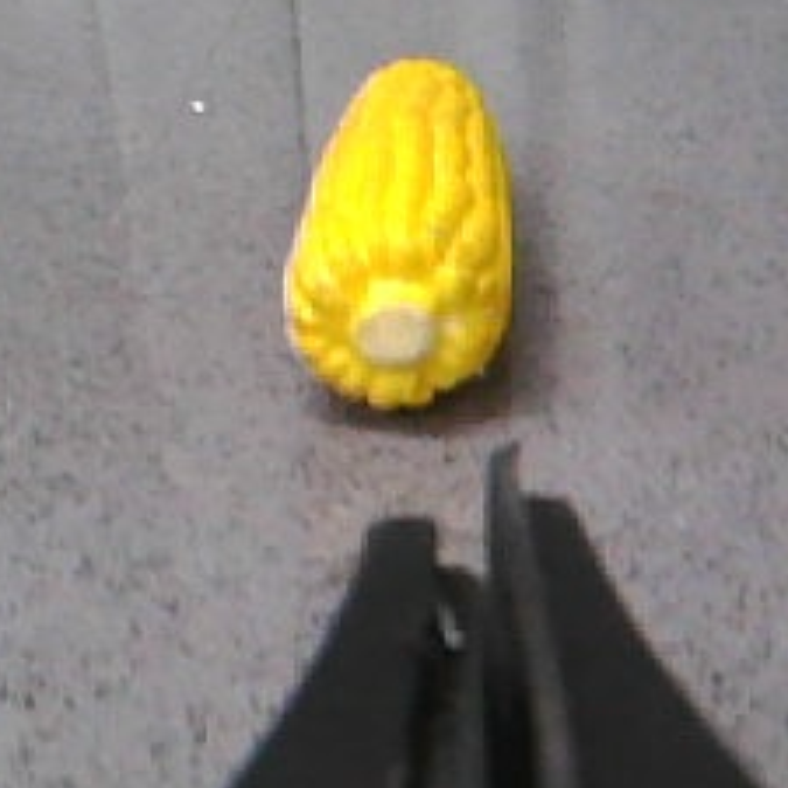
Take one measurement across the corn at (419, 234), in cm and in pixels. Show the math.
Actual size ≈ 4.8 cm
Edges: (295, 234), (509, 234)
Apparent size = 509 - 295 = 214 px
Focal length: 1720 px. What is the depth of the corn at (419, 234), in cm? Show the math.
Depth = focal length × actual size / apparent size = 1720 × 4.8 / 214 = 38.6 cm
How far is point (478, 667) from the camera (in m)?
0.094
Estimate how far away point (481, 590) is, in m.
0.103
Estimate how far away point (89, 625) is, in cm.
31.1
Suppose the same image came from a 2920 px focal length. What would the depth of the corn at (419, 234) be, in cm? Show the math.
Depth = focal length × actual size / apparent size = 2920 × 4.8 / 214 = 65.5 cm
